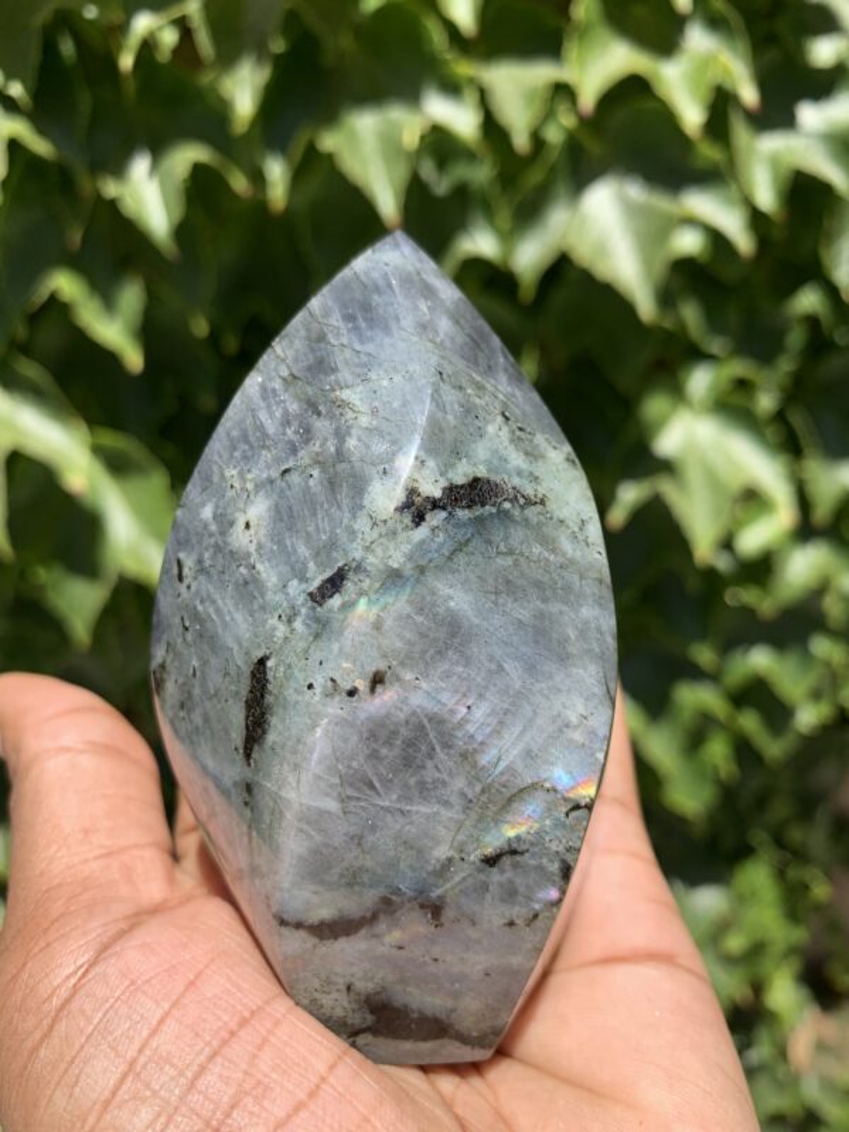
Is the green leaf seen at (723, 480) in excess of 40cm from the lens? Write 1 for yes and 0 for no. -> 1
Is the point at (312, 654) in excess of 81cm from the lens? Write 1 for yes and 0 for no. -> 0
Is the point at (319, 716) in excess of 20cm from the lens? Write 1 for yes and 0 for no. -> 1
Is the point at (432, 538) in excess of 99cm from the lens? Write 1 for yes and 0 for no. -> 0
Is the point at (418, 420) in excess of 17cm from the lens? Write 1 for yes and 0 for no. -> 1
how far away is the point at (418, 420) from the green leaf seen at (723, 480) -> About 18.6cm, straight-line.
